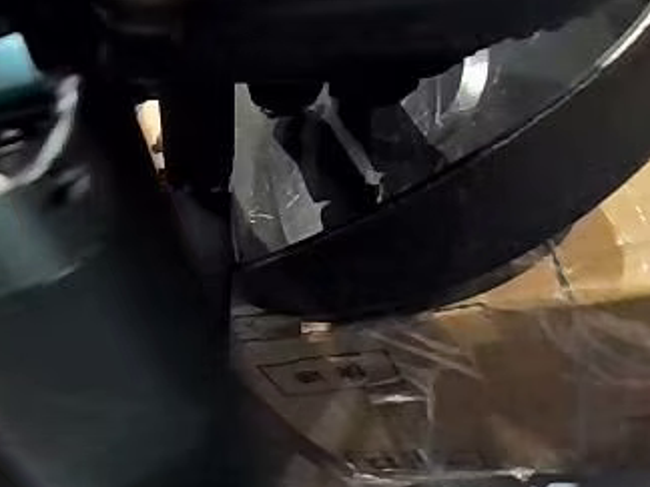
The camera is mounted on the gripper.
- range to the surface at column 588, row 339: 6.0 in
- range to the surface at column 554, row 199: 5.2 in
- range to the surface at column 386, row 223: 4.9 in
- range to the surface at column 125, row 291: 2.5 in
- range to the surface at column 41, row 473: 2.8 in
- range to the surface at column 602, row 161: 5.3 in
- lens-to-surface at column 171, row 469 distance: 3.1 in
